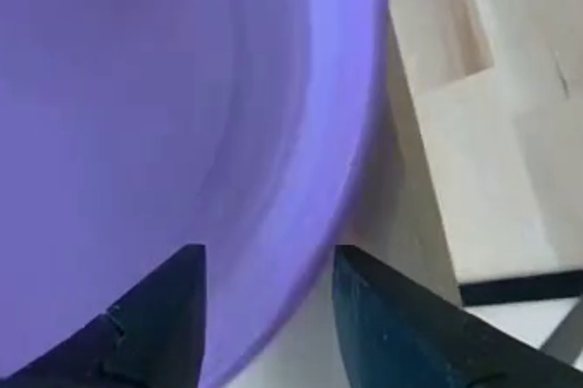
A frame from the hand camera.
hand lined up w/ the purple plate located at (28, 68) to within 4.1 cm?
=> No.
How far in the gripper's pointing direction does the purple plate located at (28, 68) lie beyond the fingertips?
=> Around 5.8 cm.
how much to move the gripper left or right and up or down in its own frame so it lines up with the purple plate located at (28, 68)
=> 6.5 cm left and 3.0 cm up.
